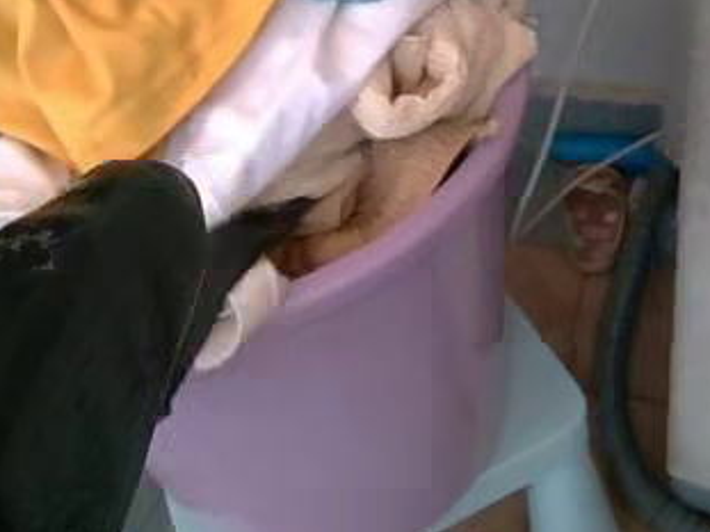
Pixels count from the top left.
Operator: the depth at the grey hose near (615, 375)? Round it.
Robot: 39 inches.
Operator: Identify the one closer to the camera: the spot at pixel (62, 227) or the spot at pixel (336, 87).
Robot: The spot at pixel (62, 227).
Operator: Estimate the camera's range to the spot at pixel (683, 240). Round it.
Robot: 25 inches.
